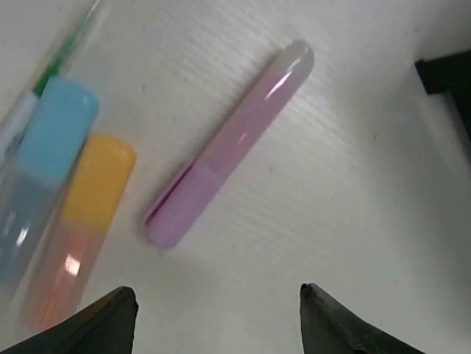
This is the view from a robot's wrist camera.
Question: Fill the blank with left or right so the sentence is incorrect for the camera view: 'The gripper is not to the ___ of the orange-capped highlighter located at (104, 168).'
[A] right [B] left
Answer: [A]

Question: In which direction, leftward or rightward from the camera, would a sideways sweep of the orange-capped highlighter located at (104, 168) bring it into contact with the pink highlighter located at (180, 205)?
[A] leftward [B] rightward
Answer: [B]

